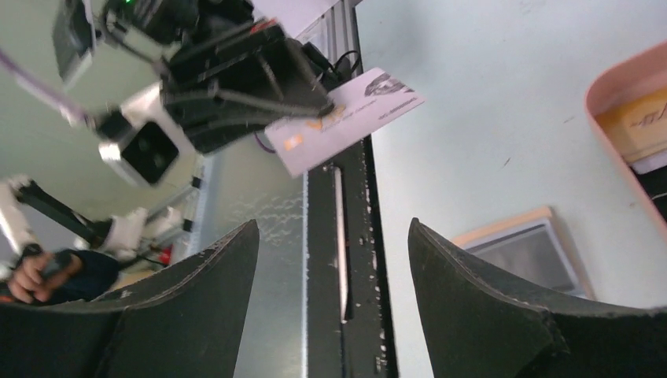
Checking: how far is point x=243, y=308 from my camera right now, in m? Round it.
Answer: 0.12 m
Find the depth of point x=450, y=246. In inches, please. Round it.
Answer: 4 in
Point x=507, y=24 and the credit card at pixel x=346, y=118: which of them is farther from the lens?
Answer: point x=507, y=24
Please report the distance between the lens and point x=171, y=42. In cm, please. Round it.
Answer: 28 cm
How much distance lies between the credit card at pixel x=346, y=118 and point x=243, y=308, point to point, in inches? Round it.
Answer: 5 in
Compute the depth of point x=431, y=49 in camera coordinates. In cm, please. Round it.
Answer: 52 cm
